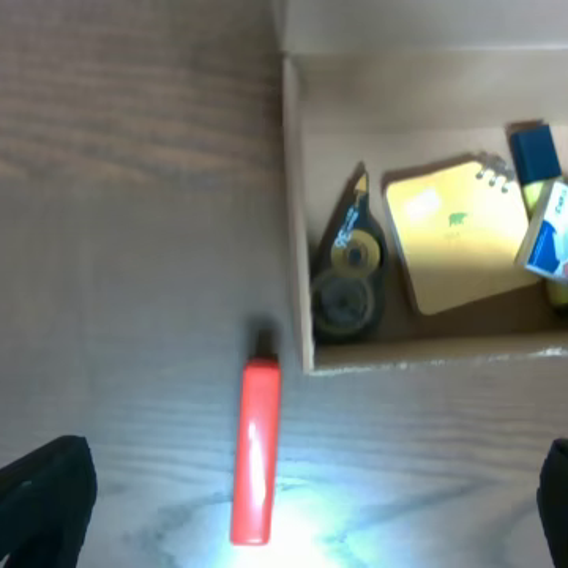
- the box at (415, 73) lateral offset from jaws (metres): right by 0.049
- remaining stroke from the fingertips to the box at (415, 73) (metres): 0.189
- wrist-cam TCP alignment to the lid at (328, 26) (metres): right by 0.007, then up by 0.075
- the lid at (328, 26) distance along gripper axis (metres): 0.173
